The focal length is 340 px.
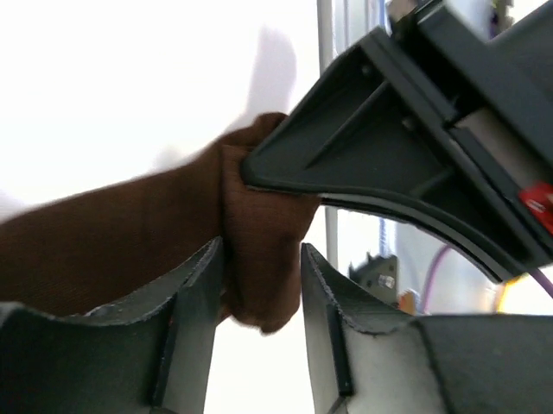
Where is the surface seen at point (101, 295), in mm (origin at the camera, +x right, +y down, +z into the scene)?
(-67, 33, 129)

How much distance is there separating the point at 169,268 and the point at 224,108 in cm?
8.2

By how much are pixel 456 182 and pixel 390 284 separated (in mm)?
212

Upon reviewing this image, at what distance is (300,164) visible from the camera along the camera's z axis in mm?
147

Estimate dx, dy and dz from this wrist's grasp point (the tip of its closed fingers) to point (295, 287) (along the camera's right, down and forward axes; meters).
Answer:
(0.016, 0.019, 0.010)

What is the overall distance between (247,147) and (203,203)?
38 millimetres

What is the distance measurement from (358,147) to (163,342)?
0.331 feet

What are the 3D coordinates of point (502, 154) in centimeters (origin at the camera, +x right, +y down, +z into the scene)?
(6.8, -1.6, 10.1)

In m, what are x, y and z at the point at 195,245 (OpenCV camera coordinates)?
(-0.036, 0.016, 0.152)

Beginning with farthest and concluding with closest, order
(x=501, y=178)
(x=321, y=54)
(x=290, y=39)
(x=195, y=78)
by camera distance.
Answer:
1. (x=321, y=54)
2. (x=290, y=39)
3. (x=195, y=78)
4. (x=501, y=178)

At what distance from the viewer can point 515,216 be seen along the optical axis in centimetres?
9.7

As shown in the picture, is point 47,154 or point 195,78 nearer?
point 47,154

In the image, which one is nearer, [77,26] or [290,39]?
[77,26]

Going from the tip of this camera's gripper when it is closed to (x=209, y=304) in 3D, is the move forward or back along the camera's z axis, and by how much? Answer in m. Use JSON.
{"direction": "back", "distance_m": 0.033}

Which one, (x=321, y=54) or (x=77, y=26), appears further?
(x=321, y=54)

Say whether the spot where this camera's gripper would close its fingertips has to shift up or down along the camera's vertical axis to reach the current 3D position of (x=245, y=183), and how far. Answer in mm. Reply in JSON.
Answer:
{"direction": "up", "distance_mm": 30}

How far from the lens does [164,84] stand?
145 mm

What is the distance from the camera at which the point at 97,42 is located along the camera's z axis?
0.12m

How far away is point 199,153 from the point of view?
161mm

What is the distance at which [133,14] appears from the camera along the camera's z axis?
0.13 metres

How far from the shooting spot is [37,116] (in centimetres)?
11.3

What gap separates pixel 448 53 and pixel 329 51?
0.13 m

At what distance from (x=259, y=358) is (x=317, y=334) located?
0.13 meters

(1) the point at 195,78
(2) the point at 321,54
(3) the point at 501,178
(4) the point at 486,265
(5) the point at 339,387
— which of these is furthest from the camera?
(2) the point at 321,54

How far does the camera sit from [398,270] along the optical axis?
12.66 inches

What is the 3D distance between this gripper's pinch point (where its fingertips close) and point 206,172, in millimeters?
44

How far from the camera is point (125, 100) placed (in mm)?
133
